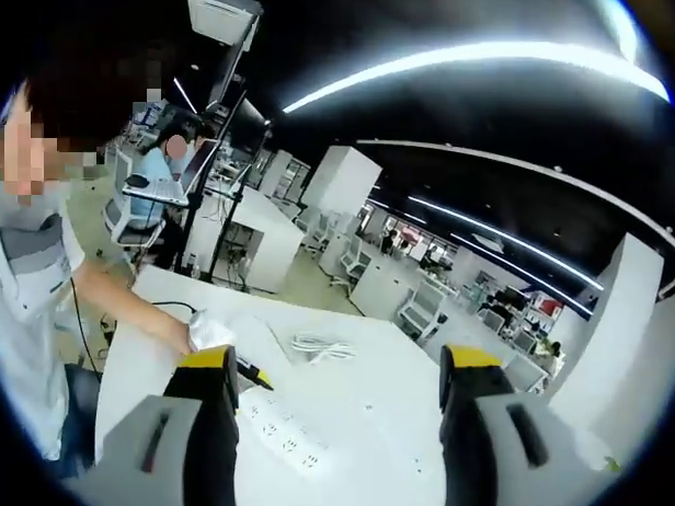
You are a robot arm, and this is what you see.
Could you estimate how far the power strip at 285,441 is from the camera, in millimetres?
291 mm
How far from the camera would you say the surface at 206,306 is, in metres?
0.571 m
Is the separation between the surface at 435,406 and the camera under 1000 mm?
yes
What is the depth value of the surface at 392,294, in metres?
2.837 m
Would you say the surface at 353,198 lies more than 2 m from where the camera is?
yes
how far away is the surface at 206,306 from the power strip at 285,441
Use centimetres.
43.5 cm
